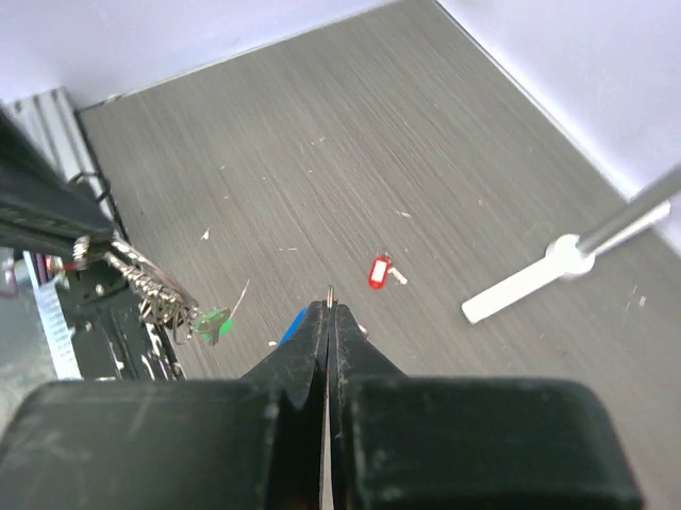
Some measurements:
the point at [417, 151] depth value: 683 millimeters.
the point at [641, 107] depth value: 600 millimeters.
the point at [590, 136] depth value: 689 millimeters.
